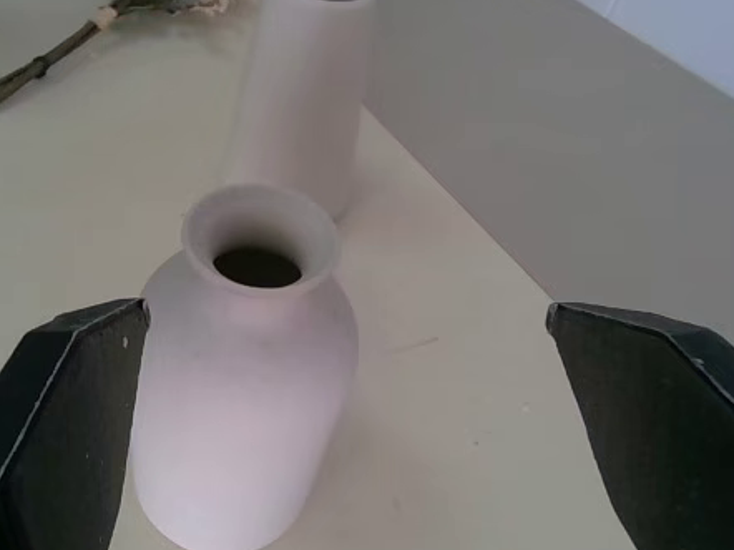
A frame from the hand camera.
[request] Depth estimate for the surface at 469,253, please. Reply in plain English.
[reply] 435 mm.
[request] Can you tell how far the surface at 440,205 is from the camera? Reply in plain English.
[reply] Roughly 464 mm from the viewpoint.
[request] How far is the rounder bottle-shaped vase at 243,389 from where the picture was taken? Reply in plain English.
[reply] 182 mm from the camera.
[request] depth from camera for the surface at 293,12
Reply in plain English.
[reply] Depth: 310 mm.
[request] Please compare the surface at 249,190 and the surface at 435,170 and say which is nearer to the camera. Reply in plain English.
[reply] Closer: the surface at 249,190
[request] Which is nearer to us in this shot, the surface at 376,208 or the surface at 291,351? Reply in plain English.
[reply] Closer: the surface at 291,351
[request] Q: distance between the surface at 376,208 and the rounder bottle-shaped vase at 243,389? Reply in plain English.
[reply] approx 274 mm
